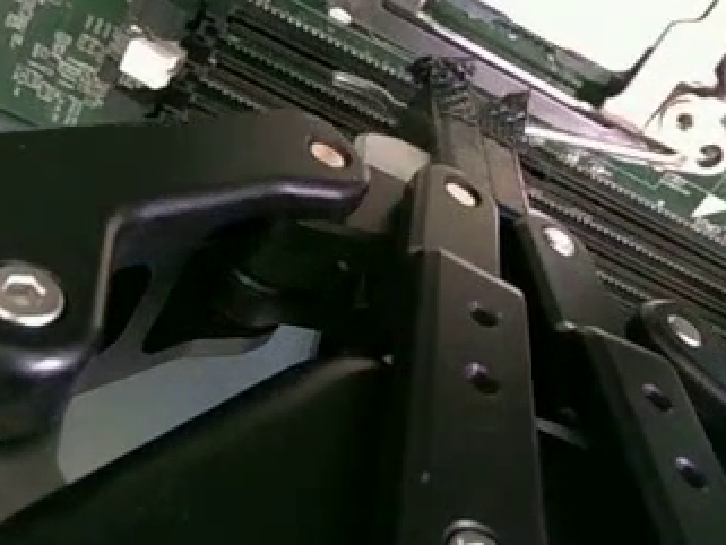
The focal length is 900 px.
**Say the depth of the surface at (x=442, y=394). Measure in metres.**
Roughly 0.079 m.

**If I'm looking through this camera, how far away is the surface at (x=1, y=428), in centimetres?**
Close to 7.2 cm.

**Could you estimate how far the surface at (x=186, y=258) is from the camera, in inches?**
Maybe 3.9 in.

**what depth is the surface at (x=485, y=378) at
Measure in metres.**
Roughly 0.085 m from the viewpoint.

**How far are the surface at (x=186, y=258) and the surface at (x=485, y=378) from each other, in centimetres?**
That's roughly 3.5 cm.

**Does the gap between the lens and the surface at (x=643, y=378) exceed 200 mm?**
no

